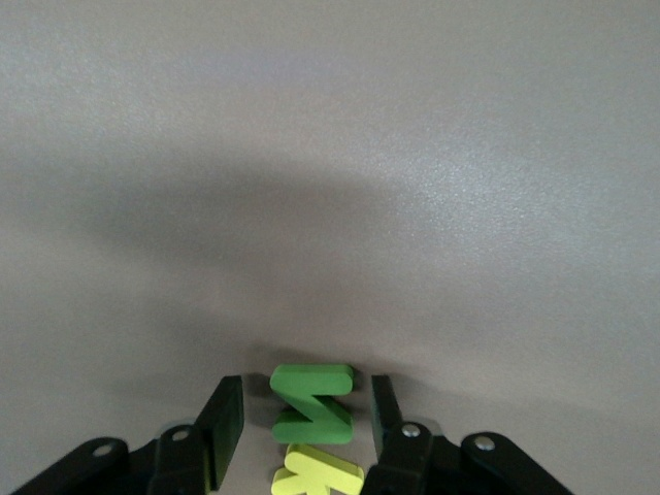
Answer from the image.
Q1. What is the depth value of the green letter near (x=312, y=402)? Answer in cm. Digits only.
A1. 15.3

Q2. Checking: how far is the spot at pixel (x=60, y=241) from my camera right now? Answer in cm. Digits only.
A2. 15.4

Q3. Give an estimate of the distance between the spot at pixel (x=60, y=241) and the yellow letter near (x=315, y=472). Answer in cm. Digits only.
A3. 13.5

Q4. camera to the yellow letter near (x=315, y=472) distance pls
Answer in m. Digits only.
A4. 0.156

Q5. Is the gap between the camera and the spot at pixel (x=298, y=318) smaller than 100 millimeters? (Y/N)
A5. N

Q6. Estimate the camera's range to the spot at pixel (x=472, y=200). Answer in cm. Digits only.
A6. 14.9

